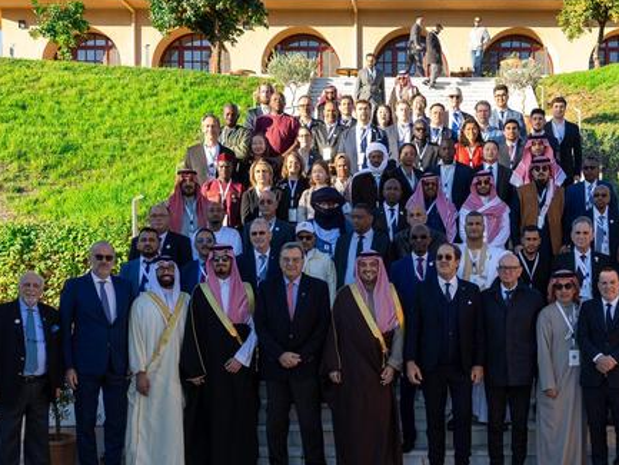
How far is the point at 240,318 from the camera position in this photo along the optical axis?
7.34 m

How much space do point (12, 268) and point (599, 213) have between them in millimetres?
7987

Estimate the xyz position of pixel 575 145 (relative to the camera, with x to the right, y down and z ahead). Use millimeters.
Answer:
(3228, -1059, 10743)

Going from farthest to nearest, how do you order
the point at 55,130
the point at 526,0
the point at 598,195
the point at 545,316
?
the point at 526,0 > the point at 55,130 > the point at 598,195 > the point at 545,316

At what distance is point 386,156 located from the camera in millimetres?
9758

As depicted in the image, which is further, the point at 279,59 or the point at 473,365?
the point at 279,59

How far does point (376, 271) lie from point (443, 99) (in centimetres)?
1296

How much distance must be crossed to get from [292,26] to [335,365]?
2383cm

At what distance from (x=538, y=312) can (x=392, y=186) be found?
2256 millimetres

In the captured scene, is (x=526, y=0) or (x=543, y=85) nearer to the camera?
(x=543, y=85)

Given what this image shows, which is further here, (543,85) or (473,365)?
(543,85)

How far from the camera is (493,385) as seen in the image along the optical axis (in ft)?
23.1

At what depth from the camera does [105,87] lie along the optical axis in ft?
69.8

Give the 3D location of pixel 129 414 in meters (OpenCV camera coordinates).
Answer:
(-1.47, 1.48, 7.36)

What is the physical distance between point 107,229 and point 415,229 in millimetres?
6464

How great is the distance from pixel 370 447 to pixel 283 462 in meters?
0.76

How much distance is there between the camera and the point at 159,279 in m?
7.39

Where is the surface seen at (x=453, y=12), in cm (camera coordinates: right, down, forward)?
(478, -729, 2939)

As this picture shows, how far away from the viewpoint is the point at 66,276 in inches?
487

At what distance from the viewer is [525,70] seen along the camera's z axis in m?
19.9

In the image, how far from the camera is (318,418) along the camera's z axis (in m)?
7.31

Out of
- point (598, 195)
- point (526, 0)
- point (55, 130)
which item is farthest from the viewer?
point (526, 0)

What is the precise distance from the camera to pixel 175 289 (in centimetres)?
744
